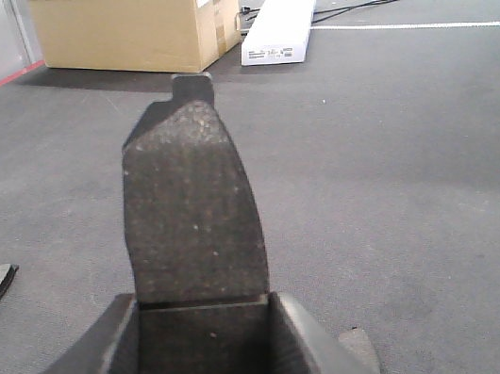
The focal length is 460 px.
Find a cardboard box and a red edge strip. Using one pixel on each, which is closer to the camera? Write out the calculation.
Cardboard box: pixel (123, 35), depth ≈ 107.6 cm
Red edge strip: pixel (11, 77), depth ≈ 123.0 cm
Depths: 107.6 < 123.0
Answer: cardboard box
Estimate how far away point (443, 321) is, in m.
0.410
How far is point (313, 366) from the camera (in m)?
0.086
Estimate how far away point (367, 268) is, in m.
0.477
